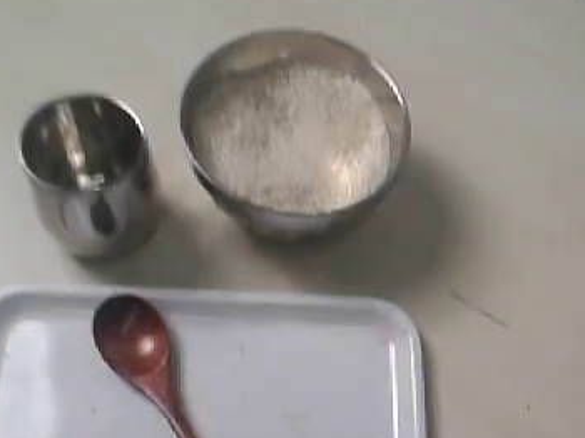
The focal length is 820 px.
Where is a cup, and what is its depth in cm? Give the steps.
Position in the image: (84, 149)
Edge pixels: (65, 96), (118, 254)
Apparent size = sqrt((118 - 65)**2 + (254 - 96)**2) = 167 px
Actual size ~ 9.4 cm
Depth = focal length * actual size / apparent size = 820 * 9.4 / 167 = 46.2 cm
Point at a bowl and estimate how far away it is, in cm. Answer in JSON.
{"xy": [293, 116], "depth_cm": 52.6}
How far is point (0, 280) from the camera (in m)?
0.494
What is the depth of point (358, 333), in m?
0.503
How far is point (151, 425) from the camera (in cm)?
46.3
